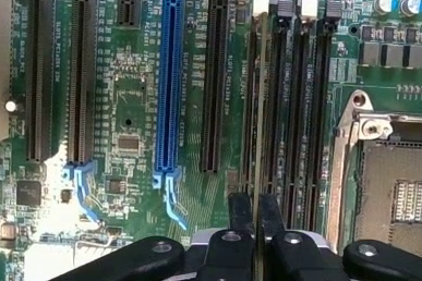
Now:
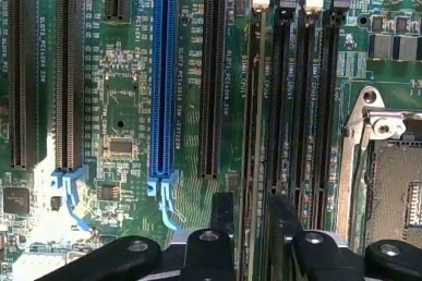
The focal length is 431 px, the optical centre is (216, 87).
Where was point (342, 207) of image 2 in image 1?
[334, 202]
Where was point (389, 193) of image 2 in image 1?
[377, 190]
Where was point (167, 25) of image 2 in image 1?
[174, 31]
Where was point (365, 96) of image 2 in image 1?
[355, 99]
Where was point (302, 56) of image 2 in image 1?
[297, 61]
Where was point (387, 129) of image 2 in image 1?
[375, 129]
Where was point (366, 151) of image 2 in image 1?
[356, 151]
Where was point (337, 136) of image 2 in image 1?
[329, 136]
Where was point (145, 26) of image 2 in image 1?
[153, 32]
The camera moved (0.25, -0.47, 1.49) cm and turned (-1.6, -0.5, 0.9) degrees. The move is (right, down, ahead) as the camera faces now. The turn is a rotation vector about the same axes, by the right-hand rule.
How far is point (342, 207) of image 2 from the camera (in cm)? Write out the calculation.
Match in image 1: (334, 202)
Lens distortion: small
Without the rotation = (334, 202) rotated by (1.6, 0.5, -0.9) degrees = (339, 188)
Shift in y = 188 - 207 = -19 px
Pixels from centre = 188 - 87 = 101 px
Depth = (focal length * move down - pixels from centre * move ahead) / shift = (431 * (-0.47) - 101 * 1.49) / (-19) = (-202.57 - 150.49) / (-19) = -353.06 / (-19) = 18.6 cm
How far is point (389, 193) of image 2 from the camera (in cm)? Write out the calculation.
Match in image 1: (377, 190)
Lens distortion: small
Without the rotation = (377, 190) rotated by (1.6, 0.5, -0.9) degrees = (382, 175)
Shift in y = 175 - 193 = -18 px
Pixels from centre = 175 - 87 = 88 px
Depth = (focal length * move down - pixels from centre * move ahead) / shift = (431 * (-0.47) - 88 * 1.49) / (-18) = (-202.57 - 131.12) / (-18) = -333.69 / (-18) = 18.5 cm
